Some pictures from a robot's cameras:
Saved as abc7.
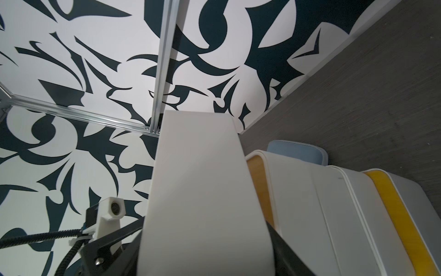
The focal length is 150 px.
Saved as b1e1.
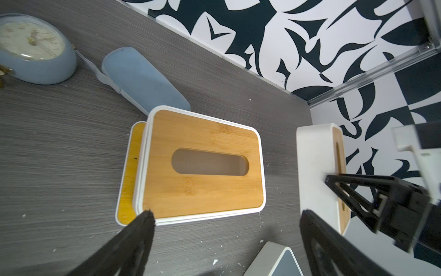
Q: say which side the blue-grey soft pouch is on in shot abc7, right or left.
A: right
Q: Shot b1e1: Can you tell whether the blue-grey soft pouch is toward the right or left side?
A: left
